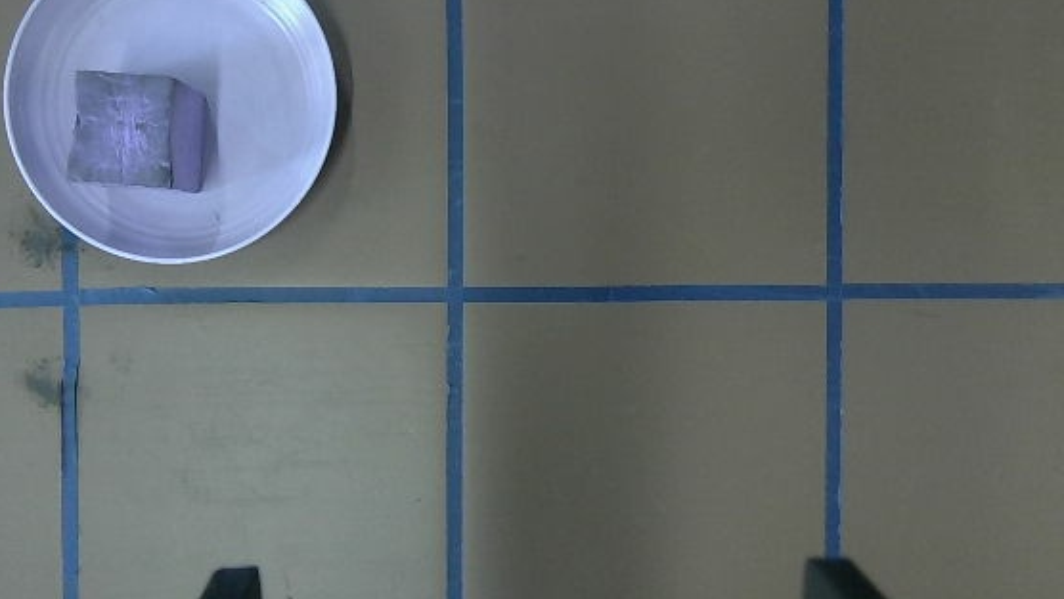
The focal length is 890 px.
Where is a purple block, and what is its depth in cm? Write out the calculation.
Pixel: (138, 131)
Opposite edges: (74, 125), (208, 137)
Span in pixels = sqrt((208 - 74)^2 + (137 - 125)^2) = 135 px
True span ≈ 7.6 cm
Distance from the camera = focal length * true span / span in pixels = 890 * 7.6 / 135 = 50.1 cm
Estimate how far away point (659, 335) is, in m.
0.559
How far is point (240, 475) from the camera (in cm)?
55.5
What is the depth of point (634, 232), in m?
0.559
